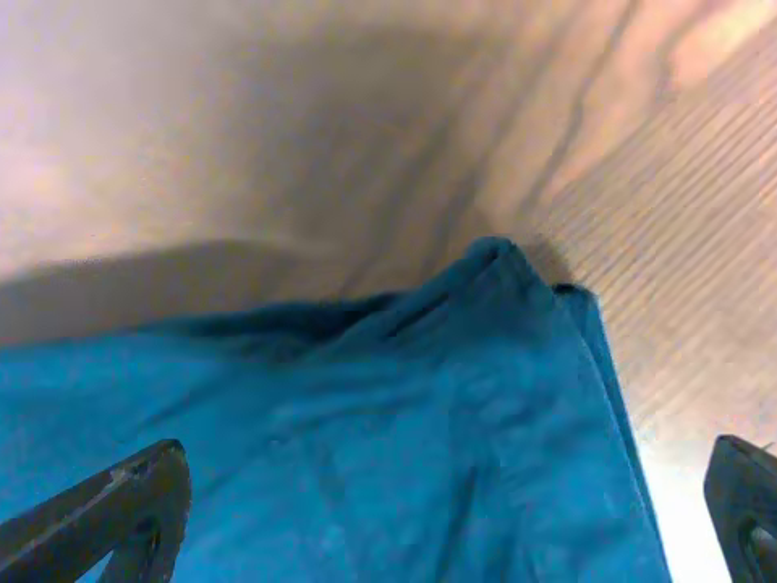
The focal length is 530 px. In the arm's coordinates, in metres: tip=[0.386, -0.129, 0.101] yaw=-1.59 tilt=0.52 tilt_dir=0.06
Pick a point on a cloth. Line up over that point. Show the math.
Cloth: pixel (415, 423)
Where the gripper would land: (456, 406)
Offset right in the image ≈ -0.016 m
Offset up in the image ≈ -0.006 m
Image right, in the arm's axes = (cos(yaw), sin(yaw)) = (cos(-1.59), sin(-1.59)) = (-0.019, -1.000)
Image up, in the arm's axes = (-sin(yaw), cos(yaw)) = (1.000, -0.019)
Move = offset right × image right + offset up × image up = -0.016 × (-0.019, -1.000) + (-0.006) × (1.000, -0.019) = (-0.006, 0.016) m
Goal = tip + move = (0.386, -0.129) + (-0.006, 0.016) = (0.380, -0.113) m
Length of the move = √((-0.006)² + 0.016²) = 0.017 m
Lined up already (within 0.02 m)? 0.017 < 0.02, so yes
